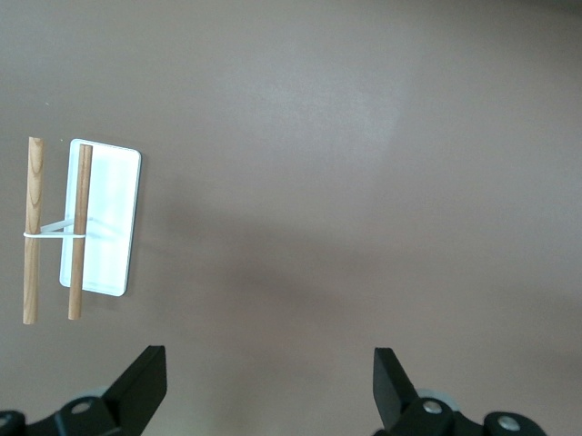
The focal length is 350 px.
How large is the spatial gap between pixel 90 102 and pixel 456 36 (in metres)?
0.540

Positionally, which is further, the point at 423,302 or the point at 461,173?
the point at 423,302

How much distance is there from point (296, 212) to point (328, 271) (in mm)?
108

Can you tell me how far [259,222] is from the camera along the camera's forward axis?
1.803 feet

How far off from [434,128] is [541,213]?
8.51 inches

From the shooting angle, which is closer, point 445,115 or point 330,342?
point 445,115

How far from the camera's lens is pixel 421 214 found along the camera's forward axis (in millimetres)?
544

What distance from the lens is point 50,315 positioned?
58.5cm

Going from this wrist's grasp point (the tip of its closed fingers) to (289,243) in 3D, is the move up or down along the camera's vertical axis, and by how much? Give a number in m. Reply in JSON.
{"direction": "up", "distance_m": 0.028}

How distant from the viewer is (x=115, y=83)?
51.4 cm

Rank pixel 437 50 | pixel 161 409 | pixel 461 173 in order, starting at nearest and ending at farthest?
pixel 437 50 < pixel 461 173 < pixel 161 409

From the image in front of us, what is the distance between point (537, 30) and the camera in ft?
1.611

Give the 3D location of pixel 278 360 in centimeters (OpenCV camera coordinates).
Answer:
(-2.6, 23.4, 59.4)

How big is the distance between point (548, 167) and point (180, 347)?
650 millimetres

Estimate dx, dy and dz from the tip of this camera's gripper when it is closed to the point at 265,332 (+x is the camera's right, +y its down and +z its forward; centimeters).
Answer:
(-3.7, 12.2, 42.1)

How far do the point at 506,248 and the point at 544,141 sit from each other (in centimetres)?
16.9

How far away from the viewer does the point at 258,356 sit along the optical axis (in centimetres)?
59.3

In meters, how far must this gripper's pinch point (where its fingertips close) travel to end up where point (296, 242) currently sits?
0.392

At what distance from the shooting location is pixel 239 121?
0.521 m

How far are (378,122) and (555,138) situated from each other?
26.4 cm

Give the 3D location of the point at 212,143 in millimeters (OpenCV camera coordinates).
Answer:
(-122, -117, 528)

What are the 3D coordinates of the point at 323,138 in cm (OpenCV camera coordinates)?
(4.4, -12.4, 52.4)

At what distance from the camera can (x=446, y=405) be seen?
0.344 feet

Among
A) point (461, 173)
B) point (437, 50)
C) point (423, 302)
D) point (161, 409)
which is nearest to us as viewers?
point (437, 50)

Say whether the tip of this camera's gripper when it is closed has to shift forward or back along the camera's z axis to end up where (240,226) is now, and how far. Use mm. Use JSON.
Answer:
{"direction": "forward", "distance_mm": 387}

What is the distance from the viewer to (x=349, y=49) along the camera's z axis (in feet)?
1.640
